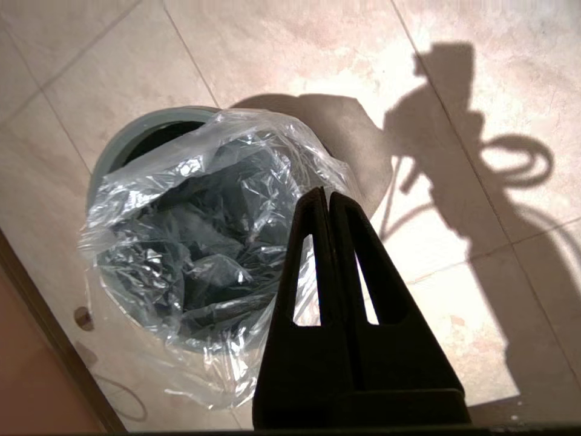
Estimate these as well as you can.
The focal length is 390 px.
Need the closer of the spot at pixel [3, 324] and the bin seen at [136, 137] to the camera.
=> Closer: the bin seen at [136, 137]
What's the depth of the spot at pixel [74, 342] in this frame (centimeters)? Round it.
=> 89 centimeters, roughly.
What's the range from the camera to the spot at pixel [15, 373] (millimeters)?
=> Looks like 787 millimeters.
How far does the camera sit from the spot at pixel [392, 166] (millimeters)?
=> The camera is 560 millimeters from the spot at pixel [392, 166].
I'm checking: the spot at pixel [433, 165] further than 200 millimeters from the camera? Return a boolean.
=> True
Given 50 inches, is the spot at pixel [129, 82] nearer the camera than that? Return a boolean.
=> True
